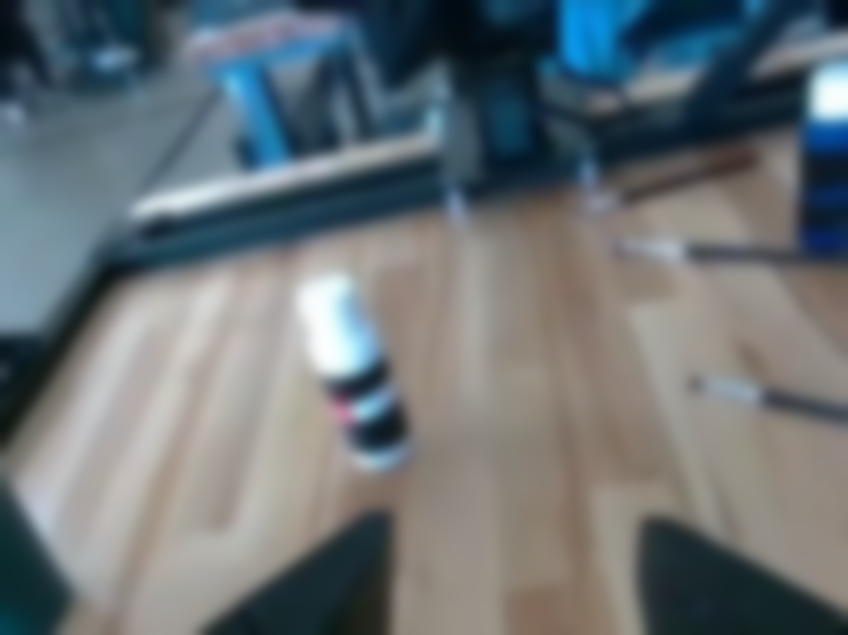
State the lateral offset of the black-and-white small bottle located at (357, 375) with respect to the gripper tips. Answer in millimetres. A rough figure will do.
left: 55
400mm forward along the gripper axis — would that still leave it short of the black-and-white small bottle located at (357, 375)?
Nope
